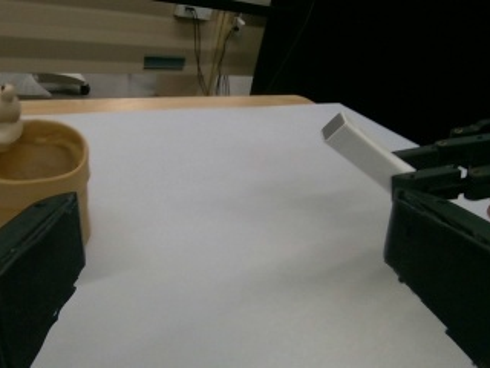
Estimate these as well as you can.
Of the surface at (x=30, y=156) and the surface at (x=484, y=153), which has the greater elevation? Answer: The surface at (x=484, y=153).
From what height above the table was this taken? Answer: ~18.8 centimetres.
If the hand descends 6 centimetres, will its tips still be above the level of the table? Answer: Yes.
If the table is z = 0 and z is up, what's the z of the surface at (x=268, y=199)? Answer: ~0.0 centimetres.
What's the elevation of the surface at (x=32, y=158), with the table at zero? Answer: ~5.5 centimetres.
